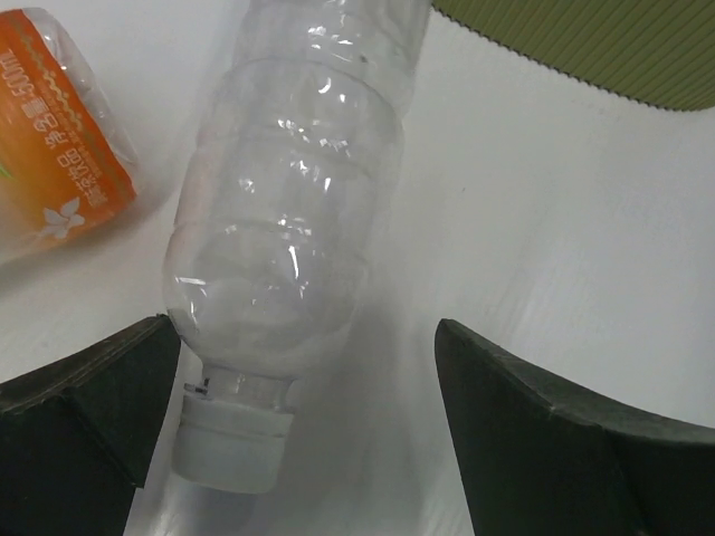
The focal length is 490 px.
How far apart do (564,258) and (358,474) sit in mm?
122

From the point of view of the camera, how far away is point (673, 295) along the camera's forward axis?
0.21 m

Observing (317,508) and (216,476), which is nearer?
(216,476)

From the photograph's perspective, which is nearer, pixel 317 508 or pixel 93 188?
pixel 93 188

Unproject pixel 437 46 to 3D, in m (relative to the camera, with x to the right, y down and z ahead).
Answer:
(0.037, -0.104, 0.231)

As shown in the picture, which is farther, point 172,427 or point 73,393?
point 172,427

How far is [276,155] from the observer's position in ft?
0.42

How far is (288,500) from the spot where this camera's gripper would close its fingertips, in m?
0.06

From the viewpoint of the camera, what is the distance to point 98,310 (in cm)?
16.2

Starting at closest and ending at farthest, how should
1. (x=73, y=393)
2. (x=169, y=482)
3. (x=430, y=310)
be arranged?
1. (x=73, y=393)
2. (x=169, y=482)
3. (x=430, y=310)

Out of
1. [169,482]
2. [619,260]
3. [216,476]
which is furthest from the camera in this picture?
[619,260]

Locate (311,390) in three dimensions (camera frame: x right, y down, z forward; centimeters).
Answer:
(-1.7, 4.3, 17.0)

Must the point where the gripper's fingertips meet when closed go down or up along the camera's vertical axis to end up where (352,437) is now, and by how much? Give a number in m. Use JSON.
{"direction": "down", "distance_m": 0.040}

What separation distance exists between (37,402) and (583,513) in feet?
0.28

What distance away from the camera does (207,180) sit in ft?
0.42

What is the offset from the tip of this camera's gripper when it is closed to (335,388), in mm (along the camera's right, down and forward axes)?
(9, 24, 23)

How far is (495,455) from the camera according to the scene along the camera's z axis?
9.7cm

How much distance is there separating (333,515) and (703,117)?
25.4 cm

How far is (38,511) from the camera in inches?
2.90

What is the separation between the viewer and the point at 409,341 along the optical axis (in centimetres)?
18.3

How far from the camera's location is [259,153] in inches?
5.03

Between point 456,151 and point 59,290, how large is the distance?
6.56 inches

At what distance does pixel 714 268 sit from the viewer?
0.22 m

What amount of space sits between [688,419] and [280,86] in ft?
0.64

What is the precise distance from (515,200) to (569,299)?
0.153 feet

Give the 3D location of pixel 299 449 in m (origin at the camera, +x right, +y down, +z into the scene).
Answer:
(-0.020, 0.062, 0.163)

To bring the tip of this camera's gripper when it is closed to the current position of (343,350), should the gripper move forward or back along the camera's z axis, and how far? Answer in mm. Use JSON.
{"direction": "forward", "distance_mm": 28}
